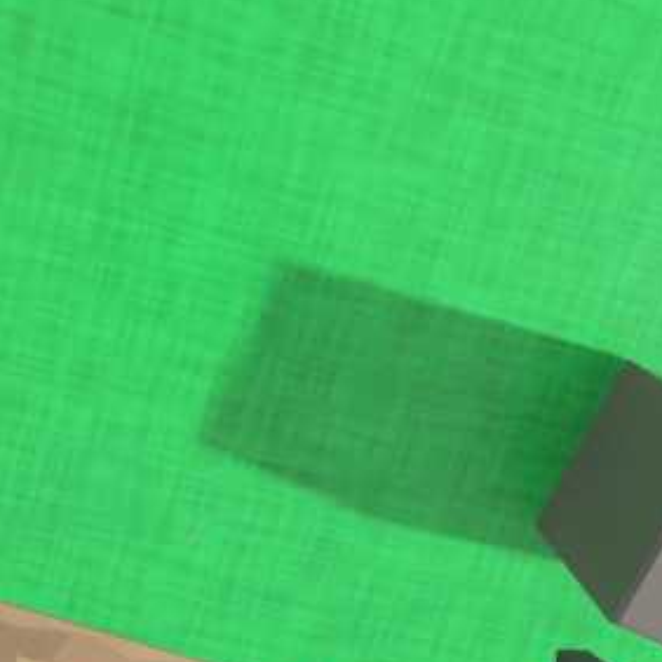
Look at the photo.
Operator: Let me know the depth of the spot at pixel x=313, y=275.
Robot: 8.1 inches
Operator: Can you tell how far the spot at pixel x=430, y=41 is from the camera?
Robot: 7.8 inches
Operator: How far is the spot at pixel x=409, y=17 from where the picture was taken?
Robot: 7.7 inches
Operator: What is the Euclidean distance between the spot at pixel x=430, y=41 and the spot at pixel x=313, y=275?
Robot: 2.2 inches
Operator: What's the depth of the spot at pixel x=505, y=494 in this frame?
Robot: 8.8 inches
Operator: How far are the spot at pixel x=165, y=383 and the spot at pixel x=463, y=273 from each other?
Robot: 2.7 inches
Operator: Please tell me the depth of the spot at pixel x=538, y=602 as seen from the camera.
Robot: 9.2 inches
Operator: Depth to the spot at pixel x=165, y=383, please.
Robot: 8.2 inches
